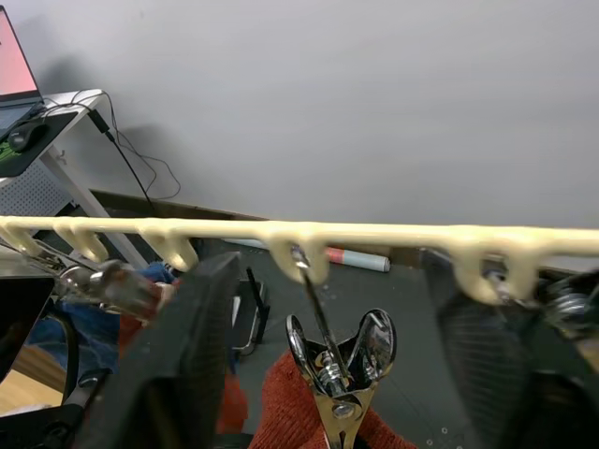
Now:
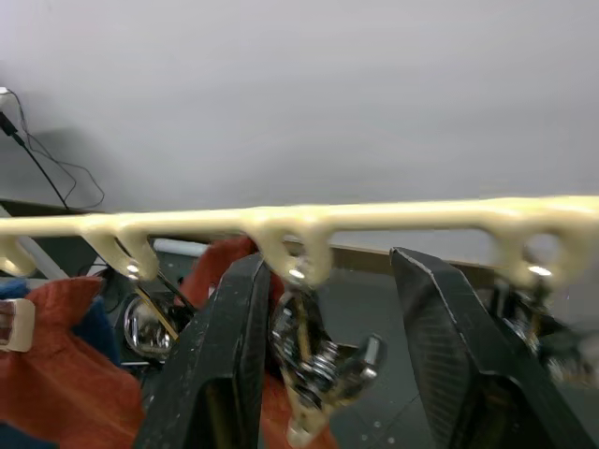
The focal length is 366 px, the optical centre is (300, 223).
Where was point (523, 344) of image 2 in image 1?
on the gripper
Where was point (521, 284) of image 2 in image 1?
on the gripper
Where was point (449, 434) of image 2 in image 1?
on the gripper
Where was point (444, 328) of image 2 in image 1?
on the gripper
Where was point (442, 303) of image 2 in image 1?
on the gripper
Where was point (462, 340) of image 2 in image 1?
on the gripper
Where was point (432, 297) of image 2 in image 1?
on the gripper
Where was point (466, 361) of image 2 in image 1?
on the gripper
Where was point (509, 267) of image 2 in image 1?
on the gripper
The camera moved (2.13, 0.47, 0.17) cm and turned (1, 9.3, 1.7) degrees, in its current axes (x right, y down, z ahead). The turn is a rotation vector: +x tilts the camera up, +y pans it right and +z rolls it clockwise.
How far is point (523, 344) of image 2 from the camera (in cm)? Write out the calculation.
In image 1: it moves with the camera, so can't triangulate
Depth by eye ≈ 6.2 cm
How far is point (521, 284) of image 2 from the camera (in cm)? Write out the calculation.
In image 1: it moves with the camera, so can't triangulate
Depth by eye ≈ 8.3 cm
